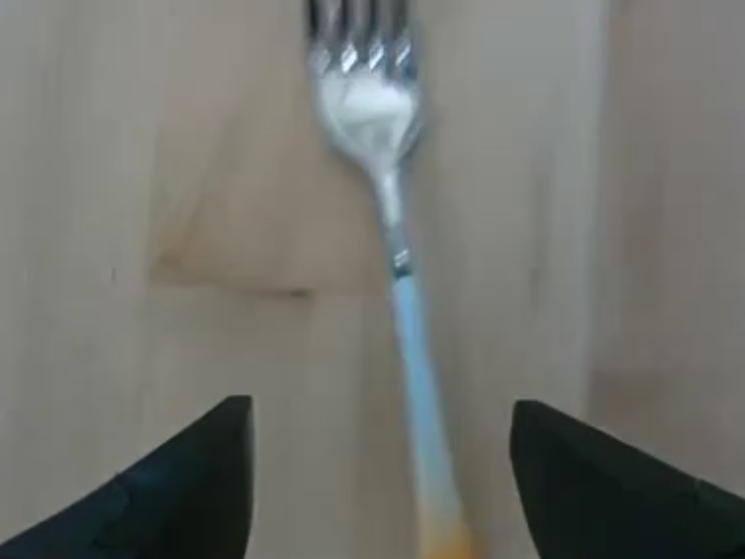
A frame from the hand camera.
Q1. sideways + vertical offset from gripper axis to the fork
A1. 0.3 centimetres to the left, 6.0 centimetres up.

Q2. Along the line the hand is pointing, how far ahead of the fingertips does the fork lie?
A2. About 4.4 centimetres.

